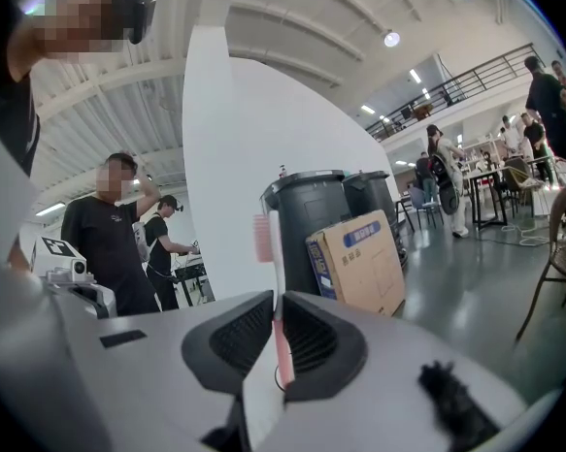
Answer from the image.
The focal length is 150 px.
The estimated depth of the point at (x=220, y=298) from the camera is 438 millimeters.
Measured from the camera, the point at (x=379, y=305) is 728 millimeters away.
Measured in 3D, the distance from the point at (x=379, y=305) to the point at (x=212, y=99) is 1353 millimeters.
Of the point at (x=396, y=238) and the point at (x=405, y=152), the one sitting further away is the point at (x=405, y=152).
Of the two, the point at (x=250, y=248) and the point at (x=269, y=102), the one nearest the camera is the point at (x=250, y=248).
